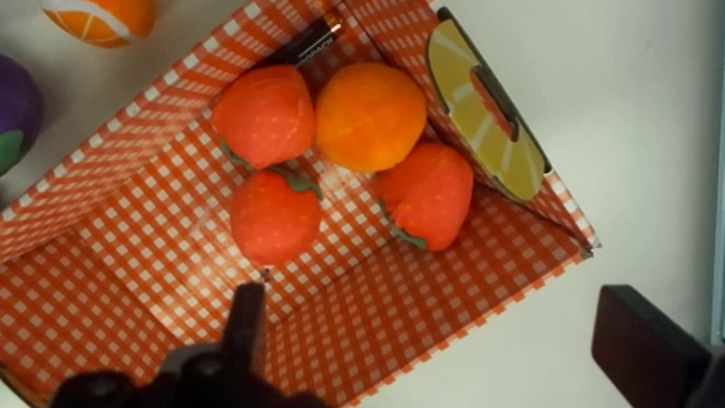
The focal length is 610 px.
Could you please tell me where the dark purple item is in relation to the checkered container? Next to it, outside
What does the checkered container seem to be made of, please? Cardboard
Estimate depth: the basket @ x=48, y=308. 12.6 inches
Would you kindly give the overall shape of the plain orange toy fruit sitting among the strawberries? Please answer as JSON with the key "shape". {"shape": "round"}
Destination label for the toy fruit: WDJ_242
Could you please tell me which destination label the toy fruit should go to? WDJ_242
